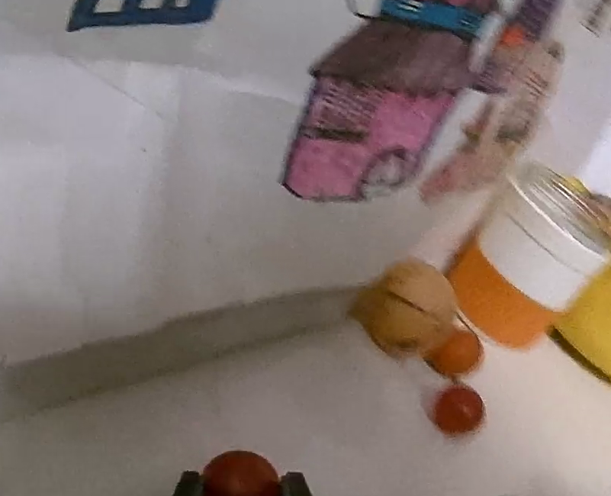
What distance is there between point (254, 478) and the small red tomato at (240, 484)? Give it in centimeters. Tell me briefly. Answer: Around 0.4 cm, point to point.
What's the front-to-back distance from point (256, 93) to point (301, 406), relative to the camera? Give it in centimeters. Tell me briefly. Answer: It's 7.1 cm deeper.
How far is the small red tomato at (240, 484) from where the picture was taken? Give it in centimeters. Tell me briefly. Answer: The small red tomato at (240, 484) sits about 14.4 cm away.
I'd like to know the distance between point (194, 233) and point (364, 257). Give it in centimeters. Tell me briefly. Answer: Just about 10.3 cm.
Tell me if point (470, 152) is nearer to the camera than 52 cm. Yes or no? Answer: yes
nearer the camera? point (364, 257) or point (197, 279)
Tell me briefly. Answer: The nearer one is point (197, 279).
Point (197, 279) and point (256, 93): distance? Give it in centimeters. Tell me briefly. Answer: Roughly 5.8 cm in a straight line.
